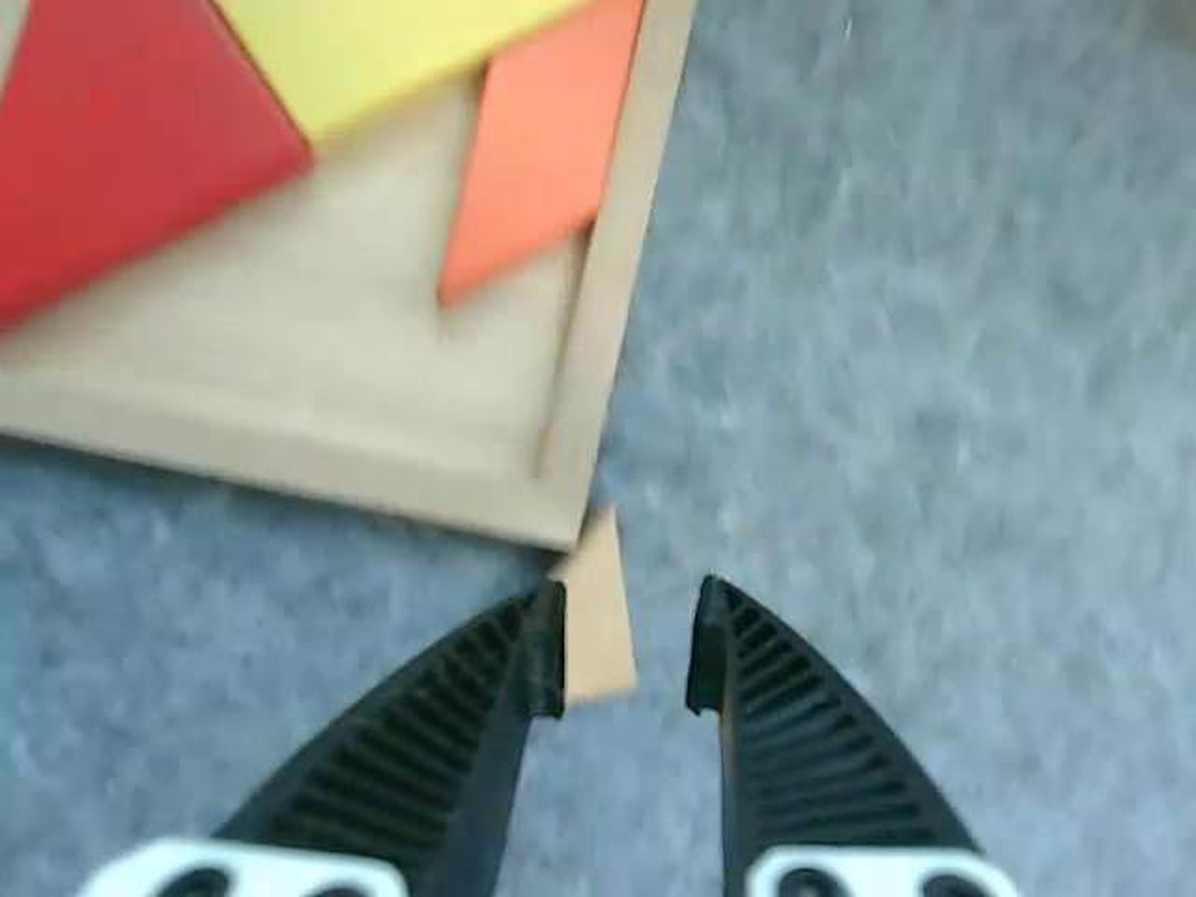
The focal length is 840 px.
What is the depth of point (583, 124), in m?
0.163
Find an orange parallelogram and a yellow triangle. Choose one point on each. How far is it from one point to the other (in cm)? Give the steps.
Orange parallelogram: at (544, 152), depth ≈ 16.1 cm
Yellow triangle: at (376, 45), depth ≈ 15.5 cm
Gap across the image ≈ 3.5 cm
Depth gap = 16.1 − 15.5 = 0.6 cm
Total distance = √(gap across the image² + depth gap²) = √(3.5² + 0.6²) = 3.6 cm
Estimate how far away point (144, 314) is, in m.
0.152
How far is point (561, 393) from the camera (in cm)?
16.2
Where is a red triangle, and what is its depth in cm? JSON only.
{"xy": [113, 131], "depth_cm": 14.5}
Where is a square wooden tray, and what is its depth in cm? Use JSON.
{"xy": [320, 458], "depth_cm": 15.3}
